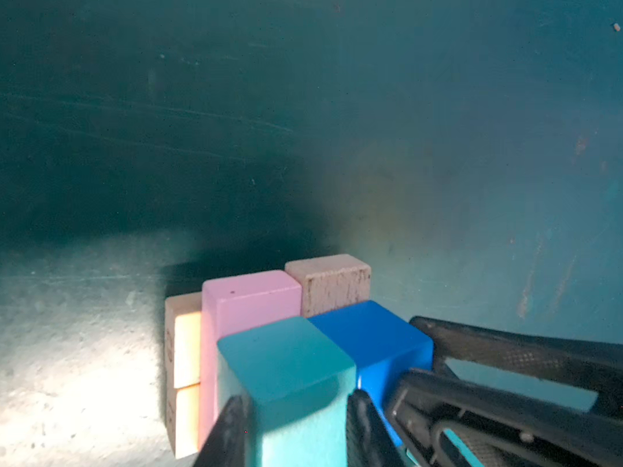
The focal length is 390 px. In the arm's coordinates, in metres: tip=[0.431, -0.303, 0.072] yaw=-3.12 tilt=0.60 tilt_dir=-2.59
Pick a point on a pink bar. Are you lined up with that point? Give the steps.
Pink bar: pixel (247, 302)
Where the gripper would land, going straight down: (291, 404)
Offset right in the image ≈ 0.001 m
Offset up in the image ≈ 0.013 m
Image right, in the arm's axes = (cos(yaw), sin(yaw)) = (cos(-3.12), sin(-3.12)) = (-1.000, -0.022)
Image up, in the arm's axes = (-sin(yaw), cos(yaw)) = (0.022, -1.000)
Move = offset right × image right + offset up × image up = 0.001 × (-1.000, -0.022) + 0.013 × (0.022, -1.000) = (-0.001, -0.013) m
Target = tip + move = (0.431, -0.303) + (-0.001, -0.013) = (0.430, -0.316) m
Distance to move = √((-0.001)² + (-0.013)²) = 0.013 m
Lined up (within 0.02 m)? 0.013 < 0.02, so yes
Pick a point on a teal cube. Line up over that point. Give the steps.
Teal cube: pixel (281, 364)
Where the gripper would land, going straight down: (291, 404)
Offset right in the image ≈ 0.003 m
Offset up in the image ≈ 0.003 m
Image right, in the arm's axes = (cos(yaw), sin(yaw)) = (cos(-3.12), sin(-3.12)) = (-1.000, -0.022)
Image up, in the arm's axes = (-sin(yaw), cos(yaw)) = (0.022, -1.000)
Move = offset right × image right + offset up × image up = 0.003 × (-1.000, -0.022) + 0.003 × (0.022, -1.000) = (-0.003, -0.003) m
Target = tip + move = (0.431, -0.303) + (-0.003, -0.003) = (0.428, -0.306) m
Distance to move = √((-0.003)² + (-0.003)²) = 0.004 m
Lined up to begin with (within 0.02 m)? 0.004 < 0.02, so yes
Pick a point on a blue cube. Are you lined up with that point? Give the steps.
Blue cube: pixel (382, 343)
Where the gripper would land, going straight down: (291, 404)
Offset right in the image ≈ 0.038 m
Offset up in the image ≈ -0.001 m
Image right, in the arm's axes = (cos(yaw), sin(yaw)) = (cos(-3.12), sin(-3.12)) = (-1.000, -0.022)
Image up, in the arm's axes = (-sin(yaw), cos(yaw)) = (0.022, -1.000)
Move = offset right × image right + offset up × image up = 0.038 × (-1.000, -0.022) + (-0.001) × (0.022, -1.000) = (-0.038, 0.000) m
Target = tip + move = (0.431, -0.303) + (-0.038, 0.000) = (0.393, -0.303) m
Distance to move = √((-0.038)² + 0.000²) = 0.038 m
Lined up (within 0.02 m)? 0.038 ≥ 0.02, so no
